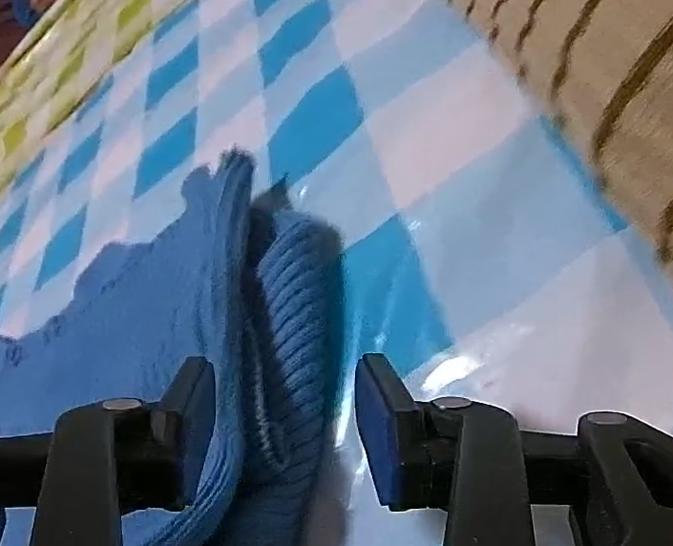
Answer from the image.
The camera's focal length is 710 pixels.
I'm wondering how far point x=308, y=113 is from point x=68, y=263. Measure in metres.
0.219
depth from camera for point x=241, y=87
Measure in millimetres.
413
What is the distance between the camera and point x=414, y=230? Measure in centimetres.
23.3
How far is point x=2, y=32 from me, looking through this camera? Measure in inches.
81.6
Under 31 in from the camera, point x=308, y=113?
Yes
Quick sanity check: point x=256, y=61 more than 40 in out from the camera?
No
